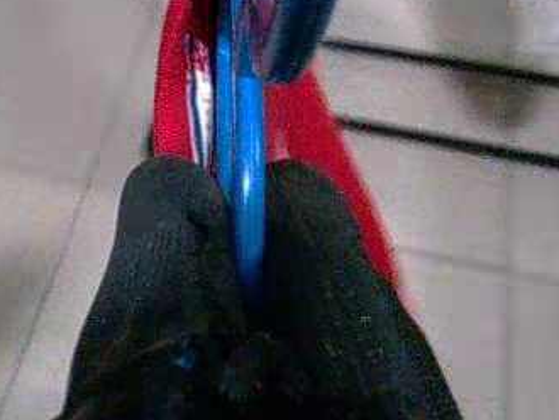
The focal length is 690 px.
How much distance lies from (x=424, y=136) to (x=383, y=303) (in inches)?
37.60

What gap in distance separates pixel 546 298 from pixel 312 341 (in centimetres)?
92.6

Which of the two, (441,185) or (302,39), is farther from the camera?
(441,185)

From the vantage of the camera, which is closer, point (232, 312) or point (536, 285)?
point (232, 312)

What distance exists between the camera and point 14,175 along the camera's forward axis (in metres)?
0.924

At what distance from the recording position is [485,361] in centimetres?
88.6

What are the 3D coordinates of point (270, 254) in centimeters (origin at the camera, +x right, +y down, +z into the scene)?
(-0.1, 0.5, 7.5)

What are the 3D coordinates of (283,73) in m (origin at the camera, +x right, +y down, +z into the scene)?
(0.000, -0.012, 0.060)

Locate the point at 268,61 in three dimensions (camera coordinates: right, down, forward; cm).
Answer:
(-0.1, -1.4, 6.2)

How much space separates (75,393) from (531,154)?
3.313ft

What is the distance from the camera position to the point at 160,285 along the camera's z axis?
0.065 m

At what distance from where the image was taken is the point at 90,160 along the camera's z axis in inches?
37.13

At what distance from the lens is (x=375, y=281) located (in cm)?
7.5

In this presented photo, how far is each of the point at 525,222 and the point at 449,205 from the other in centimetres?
9.9

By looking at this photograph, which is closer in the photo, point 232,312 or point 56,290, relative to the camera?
point 232,312

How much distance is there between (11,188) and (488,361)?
2.150ft

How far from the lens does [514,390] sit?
87.7 centimetres

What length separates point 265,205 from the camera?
8.0 cm

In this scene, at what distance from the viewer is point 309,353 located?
0.065m

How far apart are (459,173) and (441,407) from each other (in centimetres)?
95.0

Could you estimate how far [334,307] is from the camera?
68 millimetres
